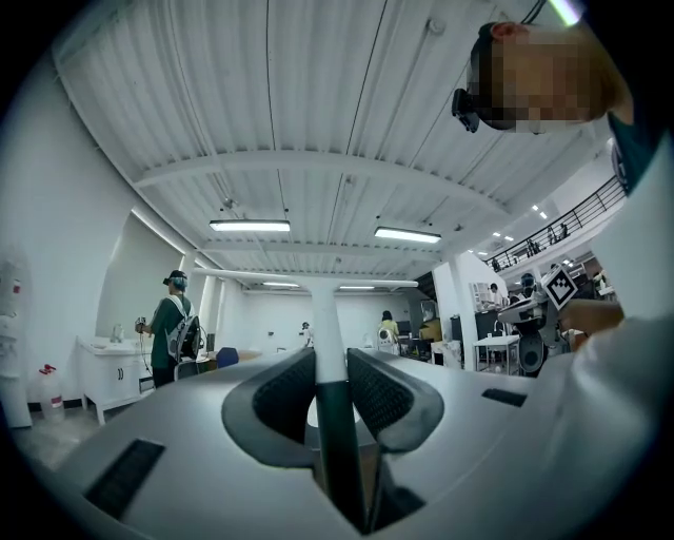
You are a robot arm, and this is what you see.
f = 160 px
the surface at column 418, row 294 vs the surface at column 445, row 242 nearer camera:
The surface at column 445, row 242
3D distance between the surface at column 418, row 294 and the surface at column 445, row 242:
2.99 meters
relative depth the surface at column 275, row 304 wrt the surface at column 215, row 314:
1.67 meters
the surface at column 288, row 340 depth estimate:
5.66 meters
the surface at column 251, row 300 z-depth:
5.85 meters
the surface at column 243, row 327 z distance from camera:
5.48 meters
